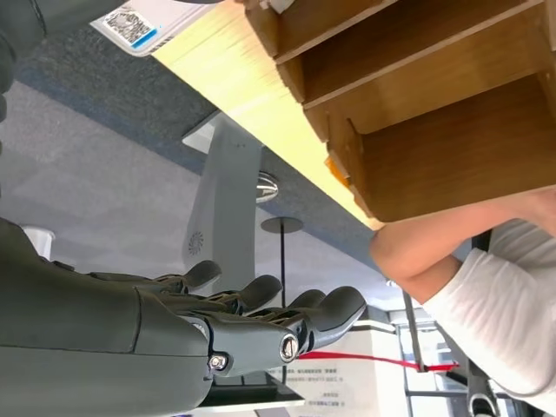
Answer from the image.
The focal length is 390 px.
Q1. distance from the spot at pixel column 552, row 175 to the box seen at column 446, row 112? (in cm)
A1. around 6.2 cm

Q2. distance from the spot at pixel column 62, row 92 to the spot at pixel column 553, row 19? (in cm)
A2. around 146.0 cm

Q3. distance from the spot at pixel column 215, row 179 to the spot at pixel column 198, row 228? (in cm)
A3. around 17.8 cm

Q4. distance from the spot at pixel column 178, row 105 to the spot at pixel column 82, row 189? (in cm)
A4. around 84.5 cm

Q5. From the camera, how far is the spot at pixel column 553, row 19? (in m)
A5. around 0.143 m

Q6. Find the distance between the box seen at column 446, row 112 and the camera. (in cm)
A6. around 22.1 cm

